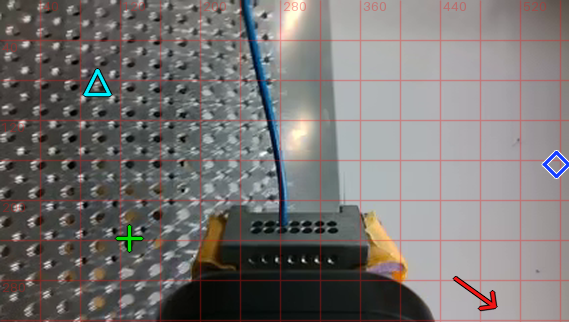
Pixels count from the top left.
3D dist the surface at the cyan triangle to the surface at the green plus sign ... 121 mm
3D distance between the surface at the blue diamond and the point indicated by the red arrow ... 513 mm
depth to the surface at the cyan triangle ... 310 mm
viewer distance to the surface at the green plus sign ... 299 mm
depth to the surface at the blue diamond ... 1306 mm
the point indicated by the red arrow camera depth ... 1165 mm
